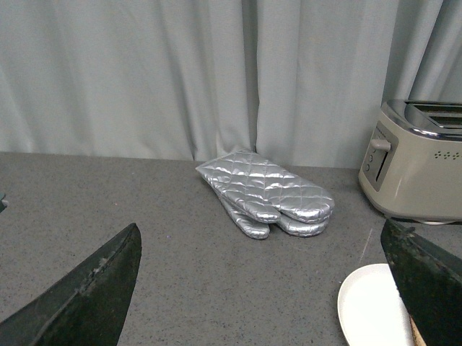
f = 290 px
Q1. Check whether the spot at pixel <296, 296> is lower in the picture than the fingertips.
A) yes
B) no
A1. A

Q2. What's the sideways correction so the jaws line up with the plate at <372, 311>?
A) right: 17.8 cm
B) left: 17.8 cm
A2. A

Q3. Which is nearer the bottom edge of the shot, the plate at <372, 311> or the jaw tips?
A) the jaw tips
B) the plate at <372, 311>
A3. B

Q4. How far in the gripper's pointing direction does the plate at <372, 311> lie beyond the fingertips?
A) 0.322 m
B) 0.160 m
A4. B

